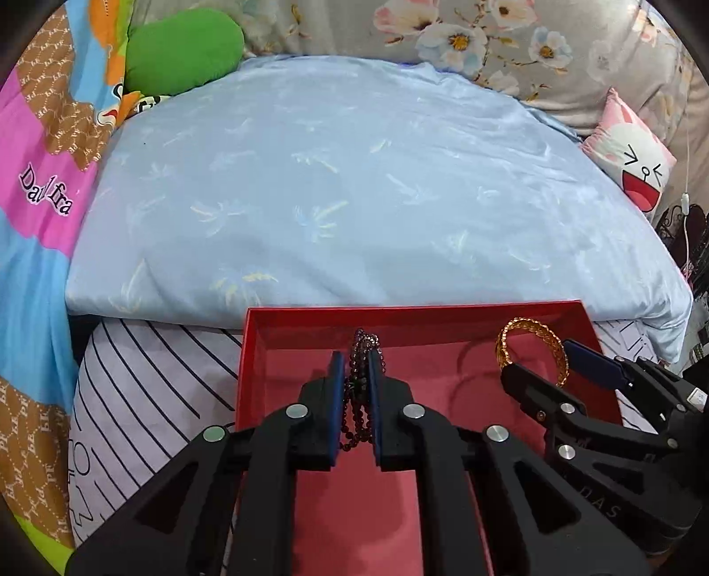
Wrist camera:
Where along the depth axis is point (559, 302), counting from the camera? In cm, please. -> Point (559, 302) lies at roughly 15.8 centimeters from the camera.
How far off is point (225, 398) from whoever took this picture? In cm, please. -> Seen from the camera, point (225, 398) lies at a depth of 14.5 centimeters.
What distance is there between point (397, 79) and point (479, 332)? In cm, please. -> A straight line from point (397, 79) to point (479, 332) would be 62.6 centimeters long.
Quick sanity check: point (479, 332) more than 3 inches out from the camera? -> yes
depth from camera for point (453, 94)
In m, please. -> Relative to the camera, point (453, 94) sits at a depth of 0.525 meters.
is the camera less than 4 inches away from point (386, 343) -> no
